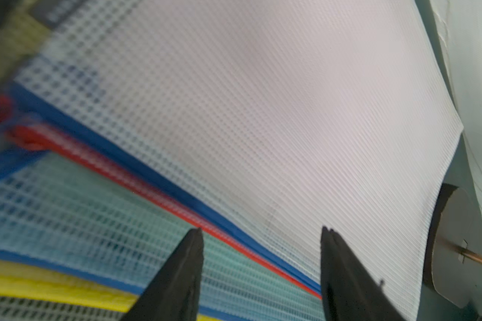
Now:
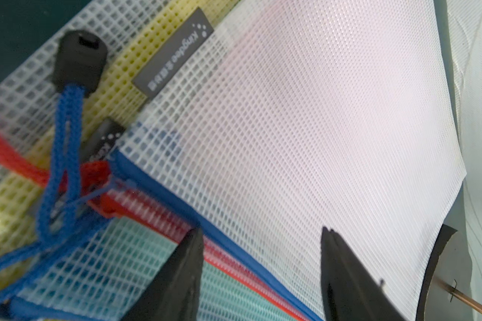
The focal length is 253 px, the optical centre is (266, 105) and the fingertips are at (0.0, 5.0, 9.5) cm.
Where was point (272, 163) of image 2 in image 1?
[228, 108]
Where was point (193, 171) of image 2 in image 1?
[120, 112]
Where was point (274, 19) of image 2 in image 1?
out of view
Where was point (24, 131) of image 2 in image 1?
out of view
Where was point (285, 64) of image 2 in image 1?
[227, 6]
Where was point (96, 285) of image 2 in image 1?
[26, 224]
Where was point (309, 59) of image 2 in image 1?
[255, 3]
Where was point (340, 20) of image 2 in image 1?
out of view
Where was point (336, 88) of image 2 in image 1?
[293, 34]
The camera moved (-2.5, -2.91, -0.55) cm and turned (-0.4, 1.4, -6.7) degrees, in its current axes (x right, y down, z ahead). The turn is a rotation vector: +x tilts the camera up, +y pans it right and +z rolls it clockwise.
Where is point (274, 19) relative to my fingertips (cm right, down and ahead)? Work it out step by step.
In image 1: out of view, so can't triangulate
Depth by eye ≈ 11.5 cm
Right of the camera ≈ 0.4 cm
Down from the camera ≈ -3.6 cm
Offset = (right, down, depth) − fingertips = (0.4, -3.6, 11.5) − (0.0, 5.0, 9.5) = (0.4, -8.6, 2.0) cm
If I closed now, would that point be between the fingertips? no
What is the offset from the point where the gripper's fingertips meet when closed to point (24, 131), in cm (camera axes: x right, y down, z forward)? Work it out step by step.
In image 1: out of view, so can't triangulate
Depth by eye ≈ 7.6 cm
Right of the camera = (x − centre x) × depth ÷ focal length = (24 − 266) × 7.6 ÷ 253 = -7.3 cm
Down from the camera = (y − centre y) × depth ÷ focal length = (131 − 105) × 7.6 ÷ 253 = 0.8 cm
Offset = (right, down, depth) − fingertips = (-7.3, 0.8, 7.6) − (0.0, 5.0, 9.5) = (-7.3, -4.2, -1.9) cm
If I closed now, would that point be between the fingertips? no
